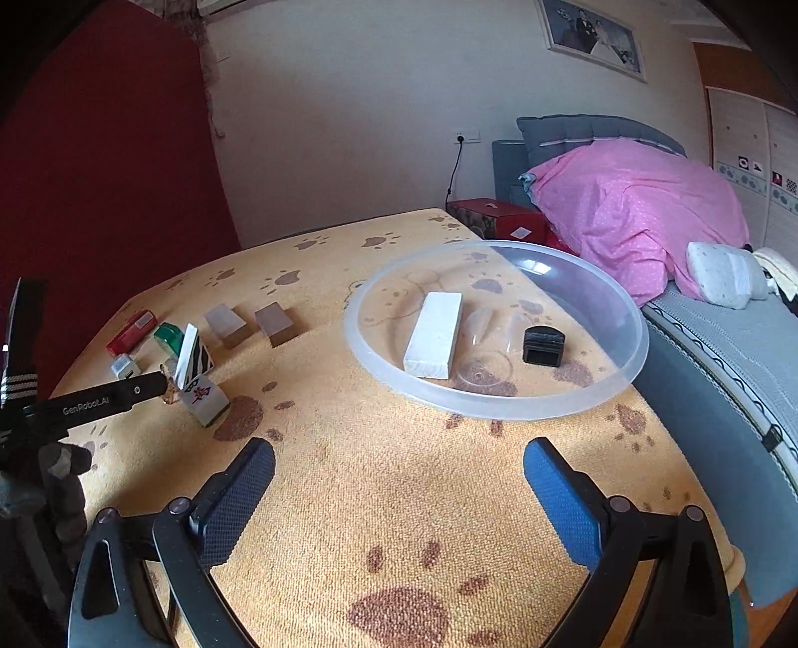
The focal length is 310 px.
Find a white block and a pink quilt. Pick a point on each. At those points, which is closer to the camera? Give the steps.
White block: pixel (430, 349), depth ≈ 20.9 cm
Pink quilt: pixel (624, 203), depth ≈ 78.1 cm
Depths: 20.9 < 78.1
Answer: white block
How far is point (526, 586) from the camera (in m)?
0.095
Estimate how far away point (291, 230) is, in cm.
160.8
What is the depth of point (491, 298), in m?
0.279
